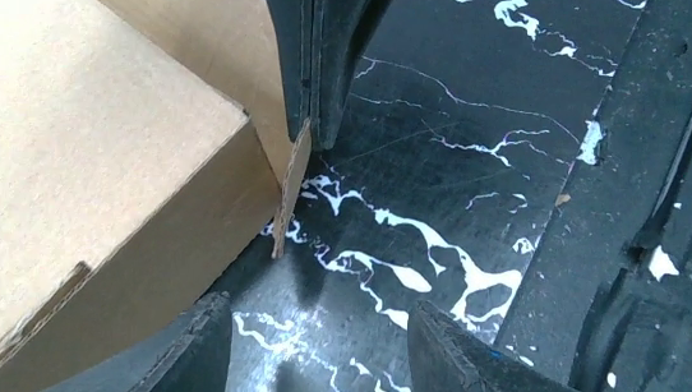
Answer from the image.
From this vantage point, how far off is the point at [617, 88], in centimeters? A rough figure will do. 24 cm
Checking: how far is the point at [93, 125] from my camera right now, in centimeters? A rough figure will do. 16 cm
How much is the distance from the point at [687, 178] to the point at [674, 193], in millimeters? 9 mm
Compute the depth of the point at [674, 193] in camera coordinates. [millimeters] 214 mm
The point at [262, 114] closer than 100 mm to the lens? No
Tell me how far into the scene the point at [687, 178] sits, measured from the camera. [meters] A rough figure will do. 0.22 m
